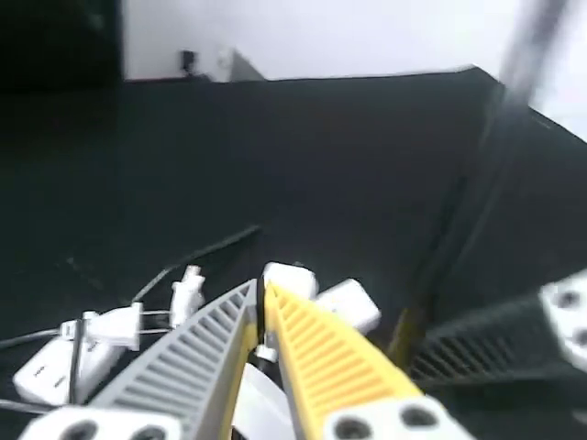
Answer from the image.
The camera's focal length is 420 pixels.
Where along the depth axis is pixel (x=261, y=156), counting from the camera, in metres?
0.418 metres
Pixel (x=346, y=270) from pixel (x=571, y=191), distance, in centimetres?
33.6 centimetres
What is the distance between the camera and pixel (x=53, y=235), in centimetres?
29.7 centimetres
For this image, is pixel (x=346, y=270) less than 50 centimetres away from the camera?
yes
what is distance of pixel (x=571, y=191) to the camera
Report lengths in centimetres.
48.9 centimetres
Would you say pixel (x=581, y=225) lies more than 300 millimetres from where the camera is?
yes
